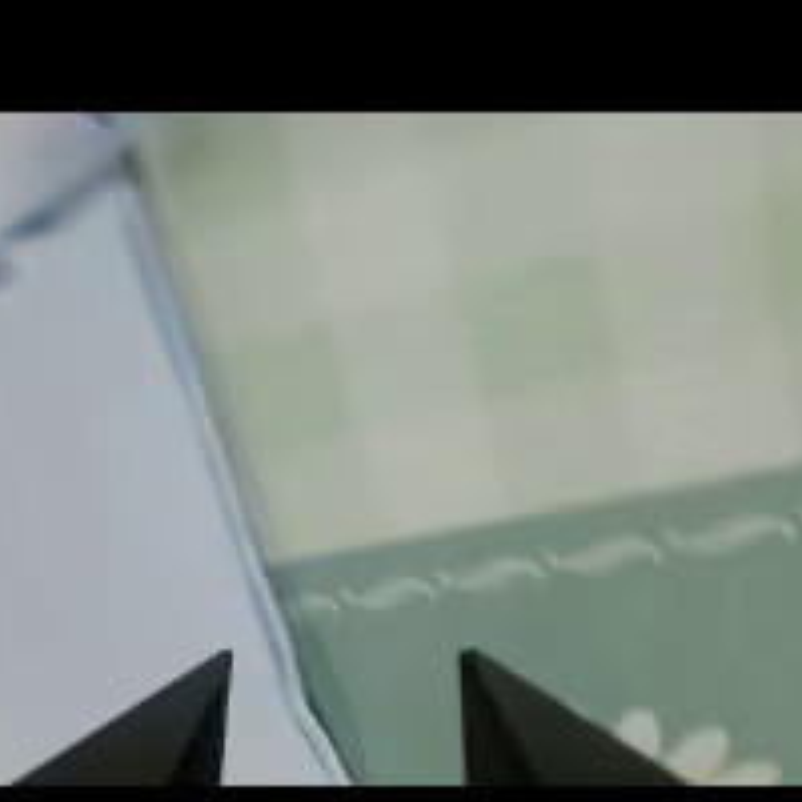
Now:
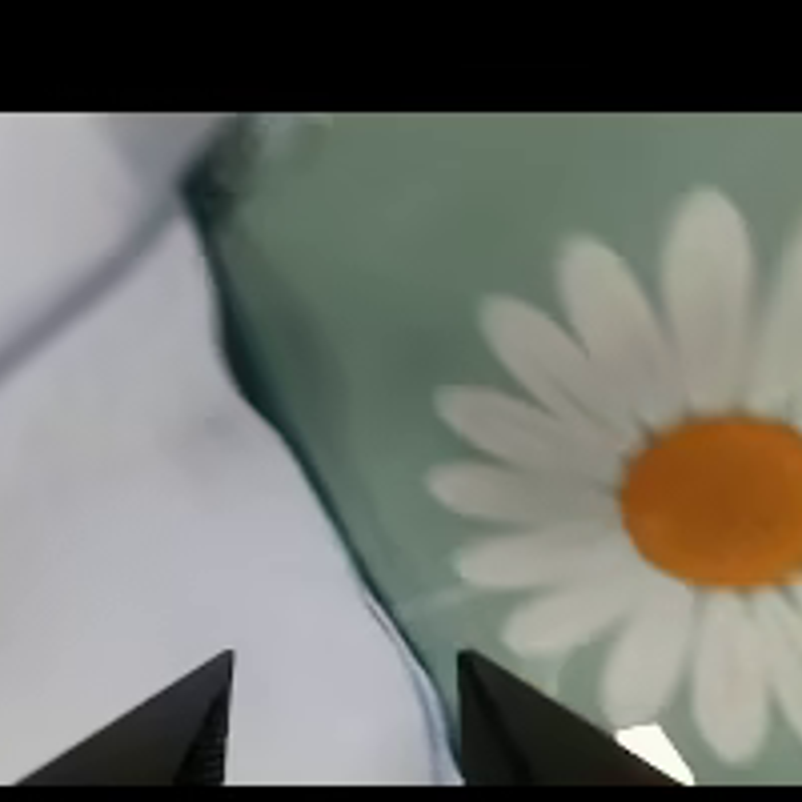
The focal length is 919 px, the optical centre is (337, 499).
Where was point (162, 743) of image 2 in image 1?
on the gripper
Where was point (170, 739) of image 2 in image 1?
on the gripper
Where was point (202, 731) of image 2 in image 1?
on the gripper
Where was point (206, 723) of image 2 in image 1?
on the gripper
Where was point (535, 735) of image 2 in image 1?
on the gripper
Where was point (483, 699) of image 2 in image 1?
on the gripper
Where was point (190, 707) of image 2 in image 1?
on the gripper
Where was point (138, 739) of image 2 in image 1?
on the gripper
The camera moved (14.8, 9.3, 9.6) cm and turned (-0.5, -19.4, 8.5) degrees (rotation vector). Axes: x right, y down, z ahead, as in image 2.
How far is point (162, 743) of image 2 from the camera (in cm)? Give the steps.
Same point in image 1: it moves with the camera, so can't triangulate
Estimated depth ≈ 14.3 cm
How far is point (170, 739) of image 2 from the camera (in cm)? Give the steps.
Same point in image 1: it moves with the camera, so can't triangulate
Estimated depth ≈ 14.6 cm
